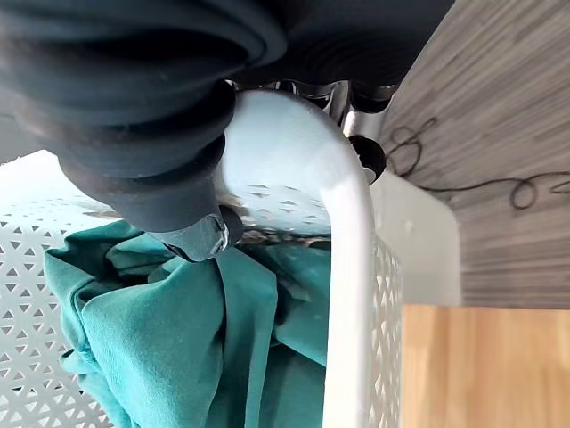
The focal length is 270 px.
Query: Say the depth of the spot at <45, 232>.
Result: 23.1cm.
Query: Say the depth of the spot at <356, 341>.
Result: 7.5cm.
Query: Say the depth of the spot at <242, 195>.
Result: 8.6cm.
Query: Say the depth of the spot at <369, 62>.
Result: 7.4cm.
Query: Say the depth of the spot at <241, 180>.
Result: 7.6cm.
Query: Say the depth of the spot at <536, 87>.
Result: 73.6cm.
